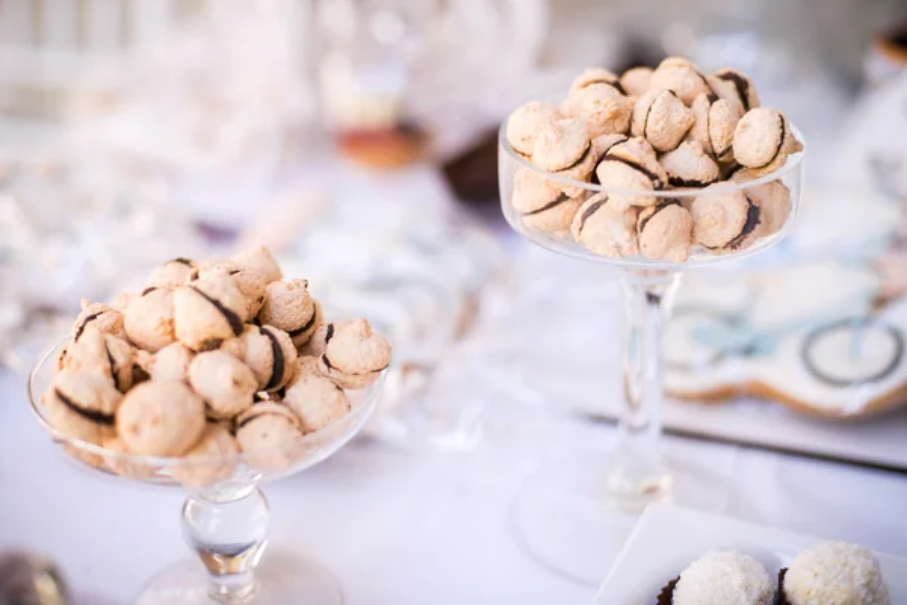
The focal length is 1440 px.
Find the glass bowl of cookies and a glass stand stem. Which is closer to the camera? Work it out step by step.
Glass bowl of cookies: at (653, 230), depth ≈ 60.1 cm
Glass stand stem: at (643, 392), depth ≈ 71.1 cm
Depths: 60.1 < 71.1
Closer to the camera: glass bowl of cookies
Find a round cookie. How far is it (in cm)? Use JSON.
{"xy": [160, 418], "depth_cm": 55.1}
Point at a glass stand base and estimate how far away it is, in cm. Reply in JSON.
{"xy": [597, 511], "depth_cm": 73.2}
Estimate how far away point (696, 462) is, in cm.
77.9
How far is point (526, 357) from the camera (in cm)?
86.9
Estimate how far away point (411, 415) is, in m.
0.79
